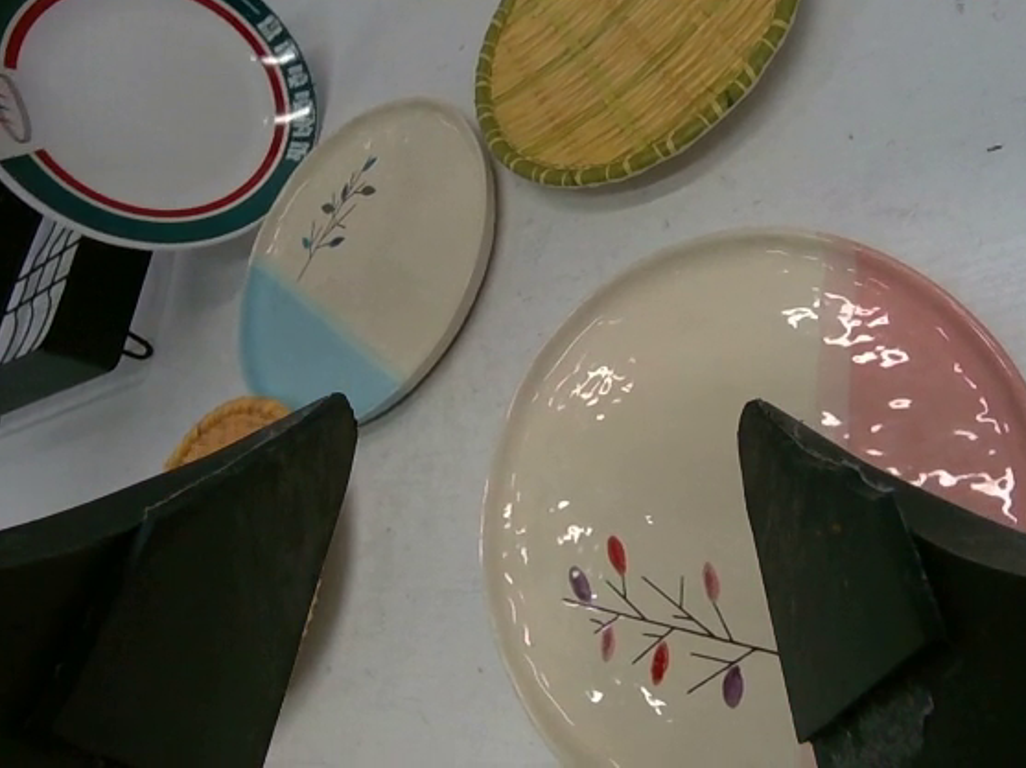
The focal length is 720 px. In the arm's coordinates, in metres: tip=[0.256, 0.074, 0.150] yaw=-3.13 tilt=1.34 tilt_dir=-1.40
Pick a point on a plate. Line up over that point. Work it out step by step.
Plate: at (617, 547)
Where the gripper would land: (769, 509)
Error right in the image ≈ -0.059 m
Error up in the image ≈ -0.009 m
Image right, in the arm's axes = (cos(yaw), sin(yaw)) = (cos(-3.13), sin(-3.13)) = (-1.000, -0.012)
Image up, in the arm's axes = (-sin(yaw), cos(yaw)) = (0.012, -1.000)
Move = error right · image right + error up · image up = -0.059 · (-1.000, -0.012) + (-0.009) · (0.012, -1.000) = (0.059, 0.010) m
New position = tip + move = (0.256, 0.074) + (0.059, 0.010) = (0.315, 0.084) m
Length of the move = √(0.059² + 0.010²) = 0.060 m
Lined up before the move (within 0.02 m)? 0.060 ≥ 0.02, so no
